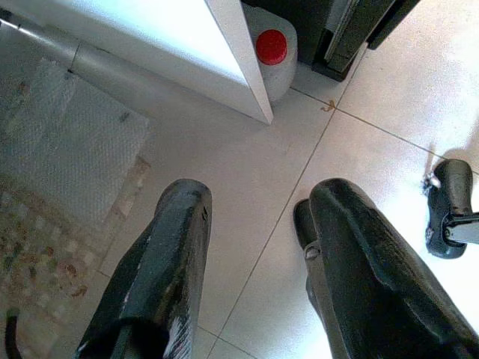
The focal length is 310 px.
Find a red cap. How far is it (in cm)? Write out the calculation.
Pixel: (272, 48)
Opposite edges: (271, 29), (271, 64)
Size in pixels = 64 - 29 = 35 px
True size ≈ 4.3 cm
Distance = focal length × true size / size in pixels = 310 × 4.3 / 35 = 38.1 cm
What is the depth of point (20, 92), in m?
0.753
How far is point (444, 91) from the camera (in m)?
0.607
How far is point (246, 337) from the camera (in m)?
0.694
